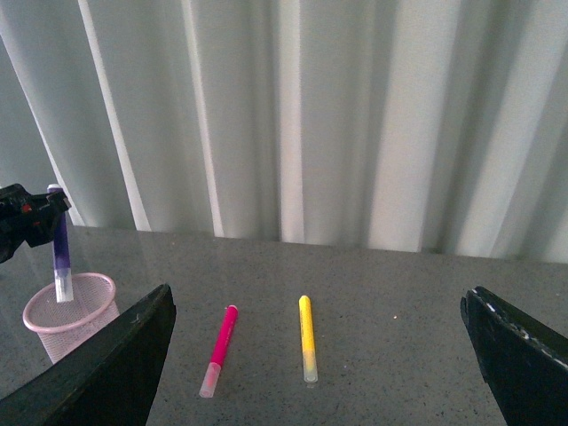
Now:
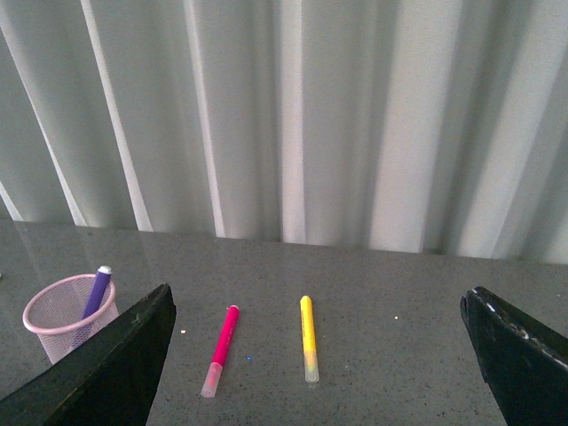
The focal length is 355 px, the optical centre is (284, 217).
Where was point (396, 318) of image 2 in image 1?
[395, 317]
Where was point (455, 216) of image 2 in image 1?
[454, 216]
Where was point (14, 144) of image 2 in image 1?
[12, 144]
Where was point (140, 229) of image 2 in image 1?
[139, 229]
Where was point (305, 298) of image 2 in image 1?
[304, 298]
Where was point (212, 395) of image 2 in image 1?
[211, 395]
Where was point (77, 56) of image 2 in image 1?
[75, 55]
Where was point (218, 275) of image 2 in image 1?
[217, 275]
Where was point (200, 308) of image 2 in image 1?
[198, 308]
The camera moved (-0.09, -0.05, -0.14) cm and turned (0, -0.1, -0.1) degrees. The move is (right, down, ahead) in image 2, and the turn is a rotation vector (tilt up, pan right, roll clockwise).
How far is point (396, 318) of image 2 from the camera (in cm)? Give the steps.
In image 1: (395, 317)
Lens distortion: small
With the camera's turn undone = (395, 317) rotated by (0, 0.1, 0.1) degrees = (396, 317)
Disparity in y = 317 − 318 = -1 px, too small to triangulate
Estimated depth ≈ 48.7 cm
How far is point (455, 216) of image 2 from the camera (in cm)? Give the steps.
In image 1: (454, 216)
Lens distortion: small
With the camera's turn undone = (454, 216) rotated by (0, 0.1, 0.1) degrees = (455, 216)
Disparity in x = 455 − 455 = 0 px, too small to triangulate
Estimated depth ≈ 62.9 cm
